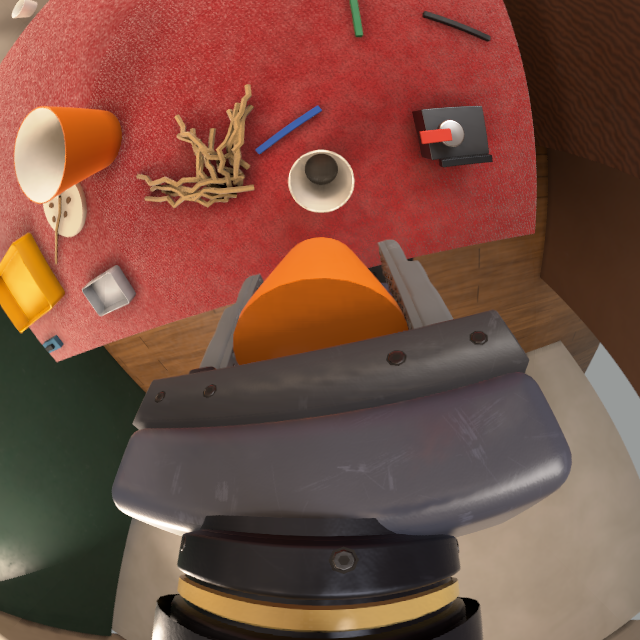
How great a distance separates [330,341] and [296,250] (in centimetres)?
5.0

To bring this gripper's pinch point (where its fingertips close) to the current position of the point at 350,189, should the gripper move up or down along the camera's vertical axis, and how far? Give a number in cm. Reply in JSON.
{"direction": "up", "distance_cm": 16.8}

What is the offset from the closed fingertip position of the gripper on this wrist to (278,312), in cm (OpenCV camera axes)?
(-1.5, 2.5, -6.4)

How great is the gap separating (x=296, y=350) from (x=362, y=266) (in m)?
0.042

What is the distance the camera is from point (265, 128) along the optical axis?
438mm

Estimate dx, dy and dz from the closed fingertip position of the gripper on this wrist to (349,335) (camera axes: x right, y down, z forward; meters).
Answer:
(0.009, 0.032, -0.057)

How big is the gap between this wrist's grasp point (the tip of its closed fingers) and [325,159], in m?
0.433

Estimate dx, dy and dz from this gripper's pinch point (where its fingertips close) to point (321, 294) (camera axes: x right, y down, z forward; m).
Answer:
(-0.001, 0.019, -0.068)

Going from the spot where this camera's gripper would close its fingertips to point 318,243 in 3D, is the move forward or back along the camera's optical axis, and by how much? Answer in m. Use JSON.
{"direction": "back", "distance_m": 0.028}

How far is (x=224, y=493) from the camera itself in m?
0.045

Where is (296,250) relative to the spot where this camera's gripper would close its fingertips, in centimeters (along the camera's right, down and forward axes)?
(-1.2, -0.5, -2.9)

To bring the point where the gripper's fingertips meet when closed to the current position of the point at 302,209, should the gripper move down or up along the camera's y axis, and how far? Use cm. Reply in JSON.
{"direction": "up", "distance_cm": 20.6}

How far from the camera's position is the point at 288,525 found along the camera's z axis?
0.034 m

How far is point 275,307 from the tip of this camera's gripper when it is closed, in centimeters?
7.1

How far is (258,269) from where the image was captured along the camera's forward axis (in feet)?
2.088

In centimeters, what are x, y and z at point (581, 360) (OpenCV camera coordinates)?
(286.9, 44.4, 201.9)

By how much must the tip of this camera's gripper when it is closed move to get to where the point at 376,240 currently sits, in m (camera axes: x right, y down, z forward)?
(0.126, -0.151, 0.436)

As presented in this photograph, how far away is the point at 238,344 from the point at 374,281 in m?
0.055

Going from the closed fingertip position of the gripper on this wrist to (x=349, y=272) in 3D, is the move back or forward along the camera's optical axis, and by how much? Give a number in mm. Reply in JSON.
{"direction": "back", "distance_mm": 65}

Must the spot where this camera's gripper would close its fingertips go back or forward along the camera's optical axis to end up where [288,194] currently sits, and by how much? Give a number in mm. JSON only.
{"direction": "forward", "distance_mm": 372}
